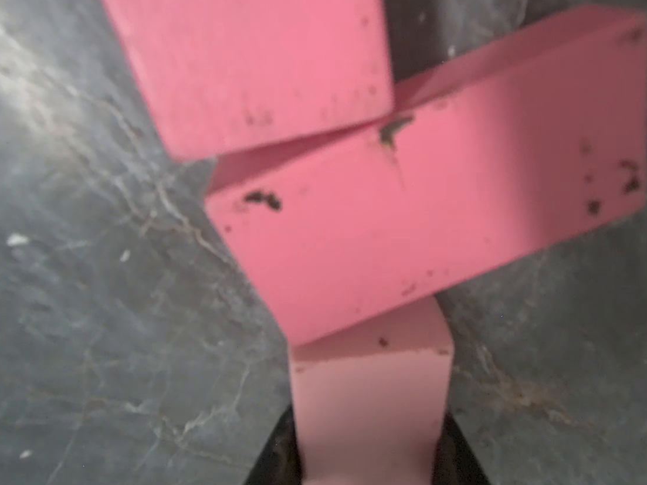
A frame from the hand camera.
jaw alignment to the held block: left by 0.0 inches, then up by 1.0 inches
